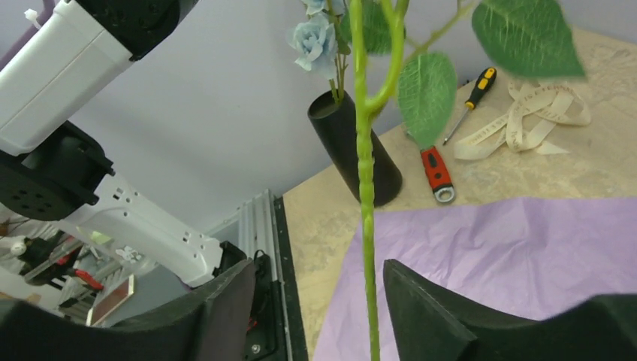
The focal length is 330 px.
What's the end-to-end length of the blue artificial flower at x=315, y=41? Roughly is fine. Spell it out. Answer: Seven centimetres
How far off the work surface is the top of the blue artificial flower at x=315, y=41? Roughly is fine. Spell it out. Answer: Thirty-three centimetres
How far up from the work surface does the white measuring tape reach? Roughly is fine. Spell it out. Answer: Three centimetres
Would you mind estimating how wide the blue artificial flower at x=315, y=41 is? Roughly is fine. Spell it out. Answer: Five centimetres
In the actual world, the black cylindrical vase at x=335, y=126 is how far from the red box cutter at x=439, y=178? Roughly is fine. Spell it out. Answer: Twenty-one centimetres
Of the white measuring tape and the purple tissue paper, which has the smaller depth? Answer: The purple tissue paper
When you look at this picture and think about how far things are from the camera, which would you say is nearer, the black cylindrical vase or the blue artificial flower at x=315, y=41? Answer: The blue artificial flower
